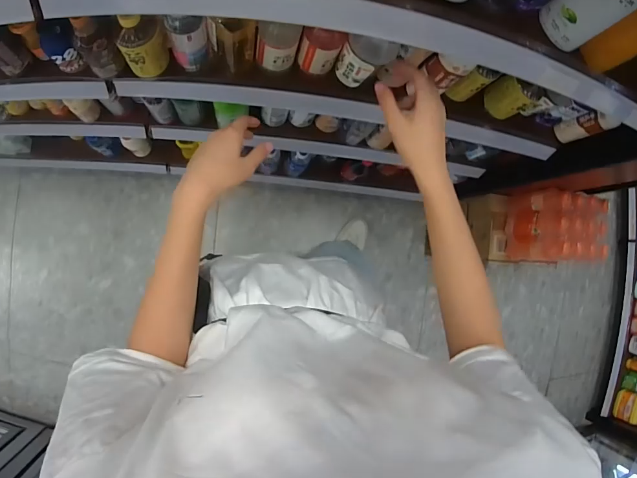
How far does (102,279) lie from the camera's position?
130.0 cm

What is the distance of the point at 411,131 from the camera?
1.376ft

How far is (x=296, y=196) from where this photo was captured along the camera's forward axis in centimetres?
143.1

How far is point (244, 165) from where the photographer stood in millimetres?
440

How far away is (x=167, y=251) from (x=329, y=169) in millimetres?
924

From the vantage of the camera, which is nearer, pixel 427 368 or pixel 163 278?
pixel 427 368

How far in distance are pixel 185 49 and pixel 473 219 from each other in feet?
3.115

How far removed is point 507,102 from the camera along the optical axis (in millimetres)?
630

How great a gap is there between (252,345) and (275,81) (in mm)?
484

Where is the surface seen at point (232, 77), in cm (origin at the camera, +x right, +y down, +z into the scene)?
(-13.6, -26.8, 61.2)

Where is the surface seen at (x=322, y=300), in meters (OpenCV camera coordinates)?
(0.005, 0.069, 0.449)

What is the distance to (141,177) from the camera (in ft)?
4.283

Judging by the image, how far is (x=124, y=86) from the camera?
0.600 metres

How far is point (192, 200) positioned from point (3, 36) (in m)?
0.449

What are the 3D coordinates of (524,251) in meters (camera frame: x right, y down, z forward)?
(0.604, 0.039, 1.051)

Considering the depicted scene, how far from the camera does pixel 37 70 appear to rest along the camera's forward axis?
52.8 centimetres

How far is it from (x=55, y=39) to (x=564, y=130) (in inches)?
38.36

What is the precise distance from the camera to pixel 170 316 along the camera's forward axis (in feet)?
1.284

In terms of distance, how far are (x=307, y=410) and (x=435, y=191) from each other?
27.3 cm
